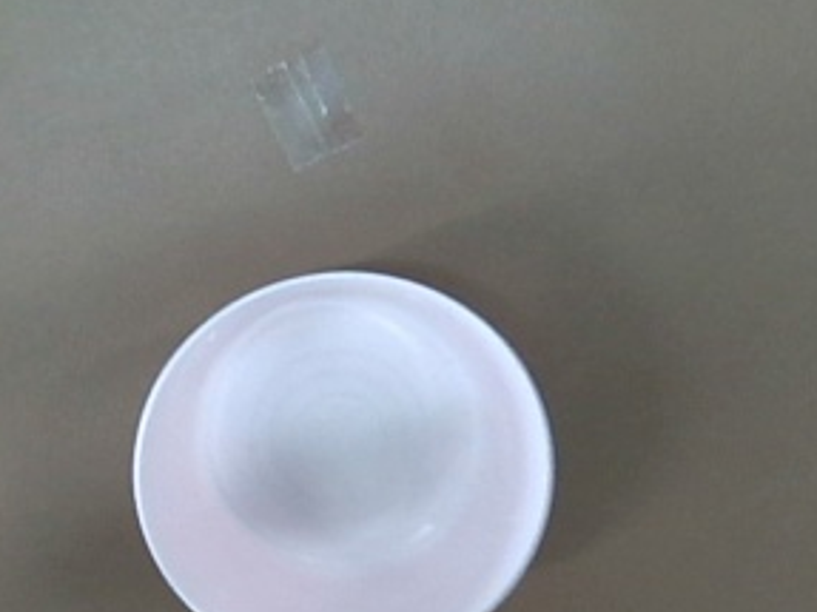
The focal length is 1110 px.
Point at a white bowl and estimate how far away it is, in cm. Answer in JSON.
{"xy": [345, 439], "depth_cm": 35.1}
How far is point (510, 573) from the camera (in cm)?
32.8
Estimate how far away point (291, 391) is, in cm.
34.6
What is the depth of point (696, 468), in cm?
36.0
